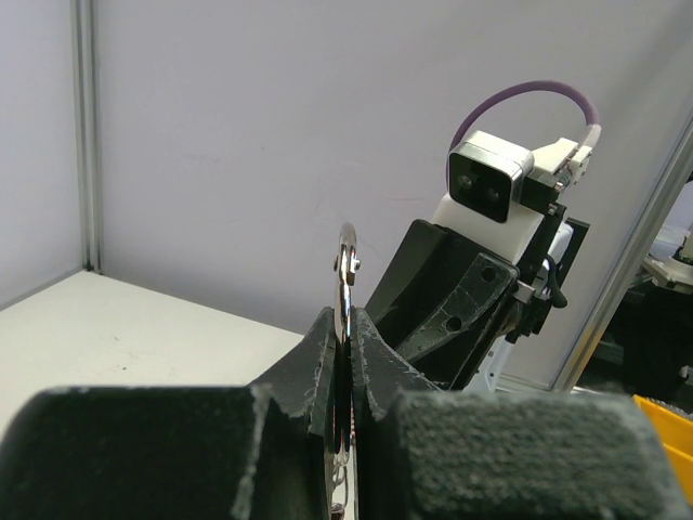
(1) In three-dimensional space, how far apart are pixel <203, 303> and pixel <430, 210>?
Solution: The distance is about 51.9 centimeters.
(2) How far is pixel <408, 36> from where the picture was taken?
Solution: Its depth is about 64.6 centimeters.
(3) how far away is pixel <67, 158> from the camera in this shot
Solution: Maybe 80.5 centimeters.
